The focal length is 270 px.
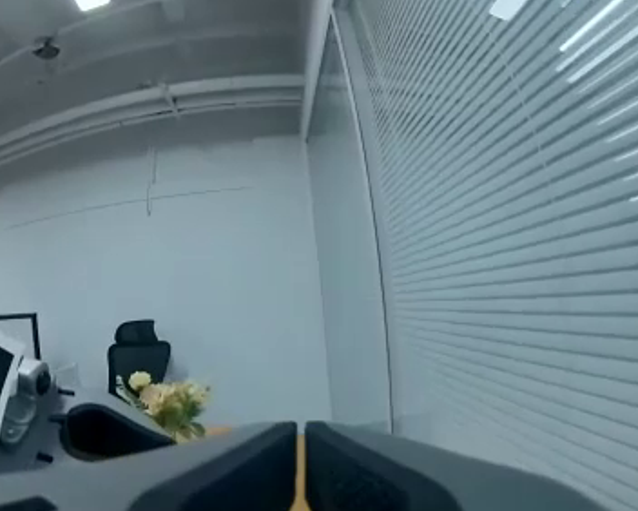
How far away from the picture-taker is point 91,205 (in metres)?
2.04

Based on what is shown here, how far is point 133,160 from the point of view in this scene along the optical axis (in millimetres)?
2180

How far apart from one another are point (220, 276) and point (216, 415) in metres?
1.12

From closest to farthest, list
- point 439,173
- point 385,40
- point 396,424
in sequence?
point 439,173 < point 385,40 < point 396,424

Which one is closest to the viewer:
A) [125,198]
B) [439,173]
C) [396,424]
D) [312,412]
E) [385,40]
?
[439,173]

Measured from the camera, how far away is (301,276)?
2098 millimetres

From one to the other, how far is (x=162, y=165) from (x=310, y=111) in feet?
4.69

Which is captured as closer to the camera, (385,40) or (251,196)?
(385,40)

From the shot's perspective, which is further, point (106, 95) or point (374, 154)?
point (106, 95)

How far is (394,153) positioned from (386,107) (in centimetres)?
13.9

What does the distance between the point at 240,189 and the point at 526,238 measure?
2168 millimetres

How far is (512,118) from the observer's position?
336 millimetres

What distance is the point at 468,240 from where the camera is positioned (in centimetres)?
46.4

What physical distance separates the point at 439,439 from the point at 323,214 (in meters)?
1.36

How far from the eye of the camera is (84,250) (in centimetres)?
195.0

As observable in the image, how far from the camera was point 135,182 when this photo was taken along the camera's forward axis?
2137 mm

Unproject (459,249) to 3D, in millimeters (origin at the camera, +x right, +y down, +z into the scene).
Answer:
(263, -15, 489)

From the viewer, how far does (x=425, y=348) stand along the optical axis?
0.61m

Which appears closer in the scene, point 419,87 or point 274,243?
point 419,87

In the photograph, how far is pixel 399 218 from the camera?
718 millimetres

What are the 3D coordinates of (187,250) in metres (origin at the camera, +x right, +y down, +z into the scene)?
(-1.057, -0.052, 2.060)

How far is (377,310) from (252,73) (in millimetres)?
2435

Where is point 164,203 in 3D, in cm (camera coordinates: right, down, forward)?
(-131.3, -46.7, 212.4)
